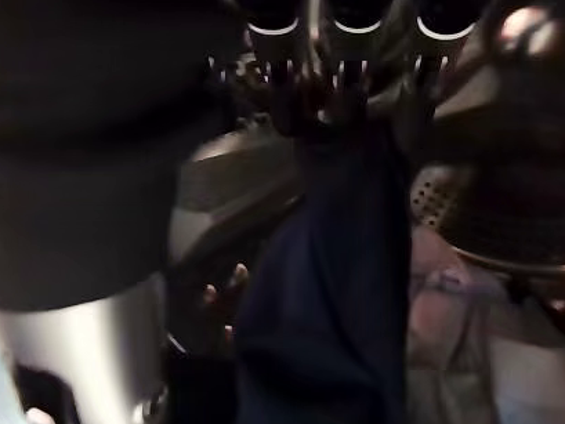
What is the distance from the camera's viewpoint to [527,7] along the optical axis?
12.9 cm

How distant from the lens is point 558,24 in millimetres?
128

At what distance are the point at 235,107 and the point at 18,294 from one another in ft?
0.27

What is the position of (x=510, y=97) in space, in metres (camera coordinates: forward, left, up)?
(0.138, -0.071, 0.036)

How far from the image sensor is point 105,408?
0.241 feet

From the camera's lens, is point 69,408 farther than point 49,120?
Yes

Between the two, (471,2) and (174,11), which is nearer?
(174,11)

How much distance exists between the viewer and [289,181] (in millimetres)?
147

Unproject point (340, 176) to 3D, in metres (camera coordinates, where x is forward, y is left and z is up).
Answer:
(0.108, -0.014, 0.009)

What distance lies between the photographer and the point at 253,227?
0.500ft

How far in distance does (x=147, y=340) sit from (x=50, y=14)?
5.1 cm

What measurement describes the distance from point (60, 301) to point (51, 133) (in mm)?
26

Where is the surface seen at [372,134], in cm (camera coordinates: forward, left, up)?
(11.4, -2.3, 2.0)

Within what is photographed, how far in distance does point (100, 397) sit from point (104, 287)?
2.2 cm

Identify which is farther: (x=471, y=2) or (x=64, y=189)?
(x=471, y=2)

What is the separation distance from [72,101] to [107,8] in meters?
0.01

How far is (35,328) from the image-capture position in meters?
0.06

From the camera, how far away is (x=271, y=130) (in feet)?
0.47

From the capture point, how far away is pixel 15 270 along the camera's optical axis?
0.192ft

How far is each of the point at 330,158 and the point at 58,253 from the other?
0.229 feet

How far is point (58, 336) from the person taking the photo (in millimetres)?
65
